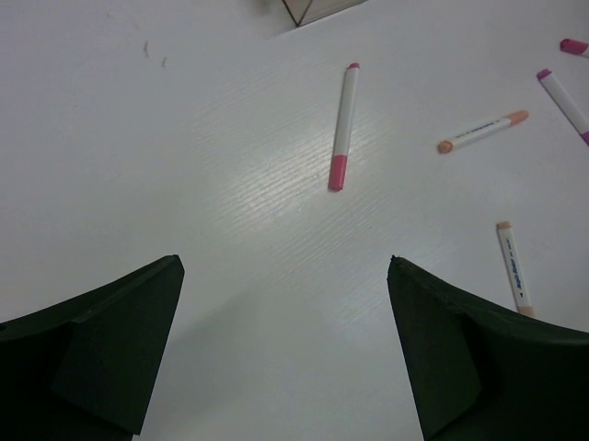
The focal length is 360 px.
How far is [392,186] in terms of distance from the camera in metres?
0.349

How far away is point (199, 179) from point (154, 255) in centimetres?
7.0

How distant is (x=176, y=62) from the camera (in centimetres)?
29.8

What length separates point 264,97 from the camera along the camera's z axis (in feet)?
1.043

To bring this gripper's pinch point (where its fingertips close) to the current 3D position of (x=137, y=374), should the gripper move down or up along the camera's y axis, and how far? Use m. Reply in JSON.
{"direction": "down", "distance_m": 0.029}

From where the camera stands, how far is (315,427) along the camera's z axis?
0.306 m

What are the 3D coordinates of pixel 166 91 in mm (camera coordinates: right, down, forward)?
(-108, -106, 294)

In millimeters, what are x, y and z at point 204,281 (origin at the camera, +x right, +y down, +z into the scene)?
(-75, 49, 290)

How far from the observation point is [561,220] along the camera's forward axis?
41.1cm

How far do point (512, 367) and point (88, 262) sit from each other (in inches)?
11.05

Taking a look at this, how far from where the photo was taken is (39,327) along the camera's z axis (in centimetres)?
7.6

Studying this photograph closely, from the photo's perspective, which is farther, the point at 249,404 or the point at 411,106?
the point at 411,106

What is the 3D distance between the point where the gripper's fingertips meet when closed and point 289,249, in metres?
0.164

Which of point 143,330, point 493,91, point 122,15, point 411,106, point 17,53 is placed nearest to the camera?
point 143,330

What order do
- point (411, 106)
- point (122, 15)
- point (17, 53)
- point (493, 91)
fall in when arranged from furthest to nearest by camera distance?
1. point (493, 91)
2. point (411, 106)
3. point (122, 15)
4. point (17, 53)

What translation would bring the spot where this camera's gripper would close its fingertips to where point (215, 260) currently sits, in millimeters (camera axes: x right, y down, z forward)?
(-60, 14, 145)

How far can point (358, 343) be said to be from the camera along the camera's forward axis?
12.78 inches

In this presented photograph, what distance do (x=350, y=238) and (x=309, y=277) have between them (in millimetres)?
52

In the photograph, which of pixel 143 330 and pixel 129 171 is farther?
pixel 129 171

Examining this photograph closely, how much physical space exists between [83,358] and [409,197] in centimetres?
31.8

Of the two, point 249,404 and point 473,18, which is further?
point 473,18

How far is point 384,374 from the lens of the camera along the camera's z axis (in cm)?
33.0

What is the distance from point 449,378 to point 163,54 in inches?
12.18

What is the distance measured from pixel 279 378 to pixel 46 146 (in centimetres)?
25.7

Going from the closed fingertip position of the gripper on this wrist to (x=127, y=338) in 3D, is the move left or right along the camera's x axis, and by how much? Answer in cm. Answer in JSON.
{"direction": "left", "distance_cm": 4.3}

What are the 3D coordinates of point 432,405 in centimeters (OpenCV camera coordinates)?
(3.9, 5.3, 10.3)

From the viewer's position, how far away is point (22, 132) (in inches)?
10.28
